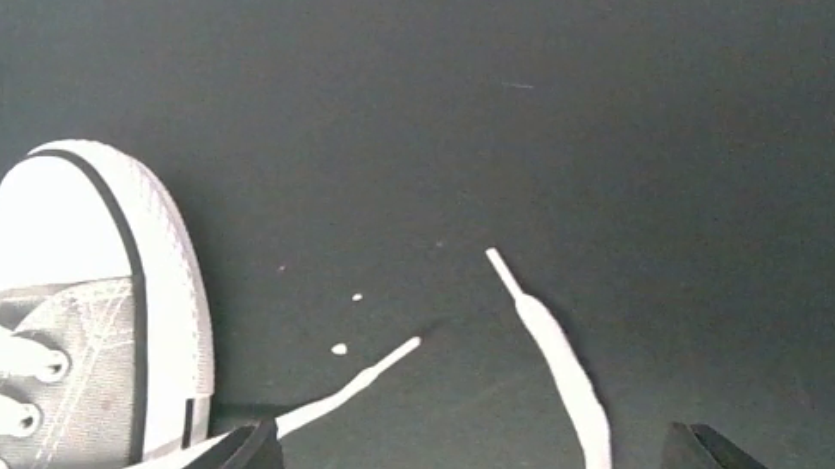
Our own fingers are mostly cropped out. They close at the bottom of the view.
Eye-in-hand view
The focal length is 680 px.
Question: if the hand moves 10 centimetres straight ahead, does it still fall short of the shoe located at [73, 380]
Reply YES or NO.
Answer: NO.

Question: Work out how far left or right the shoe located at [73, 380] is from the claw. Answer in cm. Don't use digits.
Answer: Twelve centimetres to the left.

